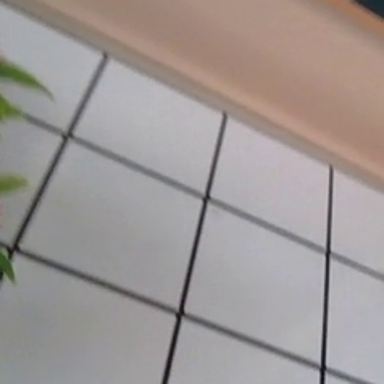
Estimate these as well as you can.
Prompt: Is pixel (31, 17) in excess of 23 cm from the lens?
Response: Yes

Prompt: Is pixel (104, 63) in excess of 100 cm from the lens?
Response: No

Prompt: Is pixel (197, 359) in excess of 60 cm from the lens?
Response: No

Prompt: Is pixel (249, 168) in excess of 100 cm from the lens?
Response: No

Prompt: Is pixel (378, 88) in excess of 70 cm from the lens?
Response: No

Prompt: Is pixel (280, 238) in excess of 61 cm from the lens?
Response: No

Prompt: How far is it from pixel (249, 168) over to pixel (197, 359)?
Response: 17.5 cm

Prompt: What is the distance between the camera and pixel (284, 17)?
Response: 49.9 cm

